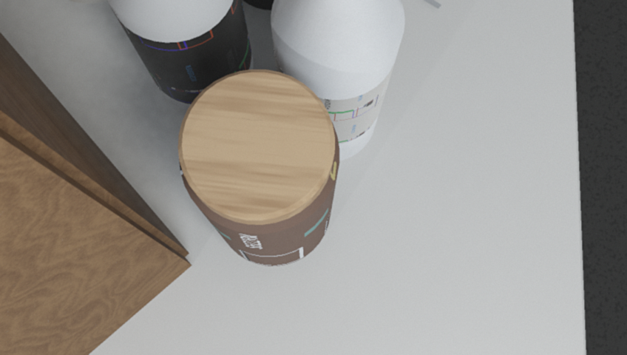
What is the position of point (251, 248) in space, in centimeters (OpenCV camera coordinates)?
(-3.1, 3.5, 34.3)

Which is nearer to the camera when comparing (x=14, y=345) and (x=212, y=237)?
(x=14, y=345)

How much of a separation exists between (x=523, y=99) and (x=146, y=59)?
9.34 inches

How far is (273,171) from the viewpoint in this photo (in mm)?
279

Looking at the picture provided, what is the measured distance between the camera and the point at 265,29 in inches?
18.04

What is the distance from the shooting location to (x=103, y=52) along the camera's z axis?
0.454m

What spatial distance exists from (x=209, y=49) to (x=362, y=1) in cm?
12.0

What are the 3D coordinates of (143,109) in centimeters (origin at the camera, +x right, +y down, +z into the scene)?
(-10.9, -4.3, 44.5)

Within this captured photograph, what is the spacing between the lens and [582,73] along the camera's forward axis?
131.3 centimetres

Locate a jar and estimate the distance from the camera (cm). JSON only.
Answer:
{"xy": [261, 164], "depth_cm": 28.0}

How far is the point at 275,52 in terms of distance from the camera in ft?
1.061

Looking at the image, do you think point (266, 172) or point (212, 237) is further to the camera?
point (212, 237)

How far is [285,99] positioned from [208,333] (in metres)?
0.185

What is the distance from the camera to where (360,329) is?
414 mm

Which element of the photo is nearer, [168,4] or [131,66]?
[168,4]

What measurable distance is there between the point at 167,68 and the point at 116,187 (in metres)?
0.095

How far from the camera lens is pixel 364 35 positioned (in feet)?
0.927

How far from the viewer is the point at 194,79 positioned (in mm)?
389
